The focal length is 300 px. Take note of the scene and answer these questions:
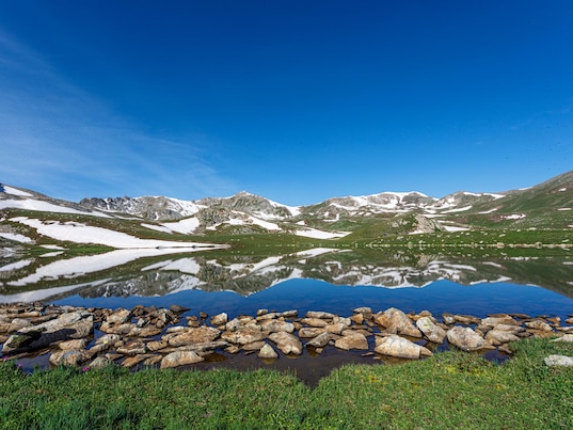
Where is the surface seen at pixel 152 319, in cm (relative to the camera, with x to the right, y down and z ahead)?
(-1183, 925, 2564)

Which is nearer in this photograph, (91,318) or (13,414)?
(13,414)

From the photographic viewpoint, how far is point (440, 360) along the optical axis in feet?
53.4

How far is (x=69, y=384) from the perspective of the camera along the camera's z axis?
1255cm

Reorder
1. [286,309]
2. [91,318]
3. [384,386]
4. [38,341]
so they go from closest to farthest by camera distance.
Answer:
[384,386] → [38,341] → [91,318] → [286,309]

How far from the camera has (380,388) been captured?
1324 centimetres

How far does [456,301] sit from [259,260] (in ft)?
166

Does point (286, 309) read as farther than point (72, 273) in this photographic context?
No

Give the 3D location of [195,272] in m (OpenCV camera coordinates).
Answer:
(-17.02, 10.93, 54.99)

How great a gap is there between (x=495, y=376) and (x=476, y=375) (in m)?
0.76

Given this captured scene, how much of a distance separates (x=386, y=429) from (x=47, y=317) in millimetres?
28387

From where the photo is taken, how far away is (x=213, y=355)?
1831cm

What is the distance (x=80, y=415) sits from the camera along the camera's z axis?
892 centimetres

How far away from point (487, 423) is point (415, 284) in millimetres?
33539

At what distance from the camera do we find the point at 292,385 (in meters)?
13.6

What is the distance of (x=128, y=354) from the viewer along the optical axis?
711 inches

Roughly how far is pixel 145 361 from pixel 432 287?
35536mm

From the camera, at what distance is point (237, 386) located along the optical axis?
13.2 metres

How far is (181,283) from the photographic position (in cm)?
4444

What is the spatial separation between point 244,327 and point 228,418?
12.7 m

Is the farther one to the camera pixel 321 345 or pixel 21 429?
pixel 321 345

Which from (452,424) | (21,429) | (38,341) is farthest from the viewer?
(38,341)

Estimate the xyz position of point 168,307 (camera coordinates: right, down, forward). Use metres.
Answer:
(-12.48, 9.84, 30.77)
